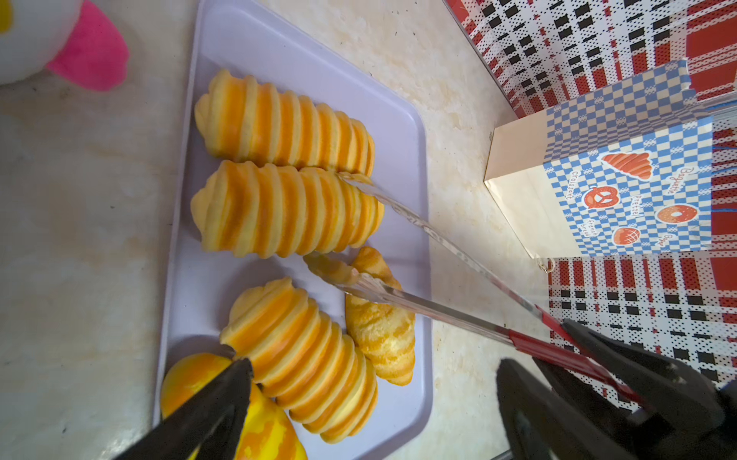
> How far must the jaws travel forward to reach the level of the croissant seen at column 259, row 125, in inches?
about 5 inches
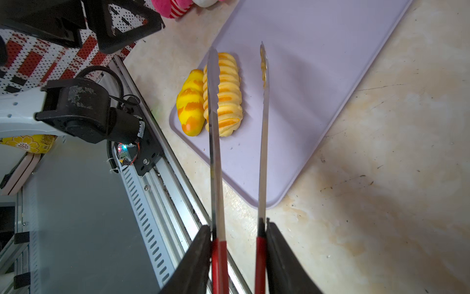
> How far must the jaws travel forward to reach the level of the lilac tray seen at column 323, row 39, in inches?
about 9 inches
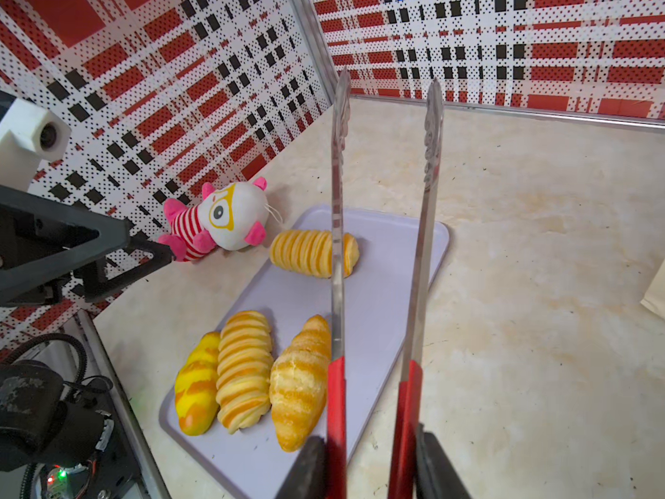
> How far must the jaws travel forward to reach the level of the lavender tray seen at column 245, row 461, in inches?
about 7 inches
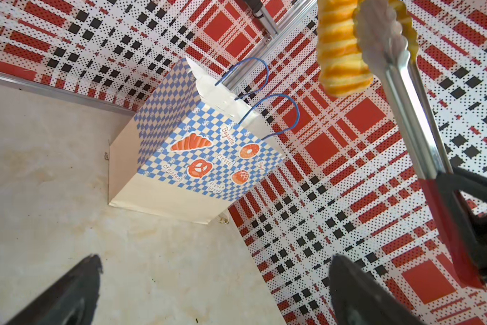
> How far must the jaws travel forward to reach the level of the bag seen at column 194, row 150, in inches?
about 13 inches
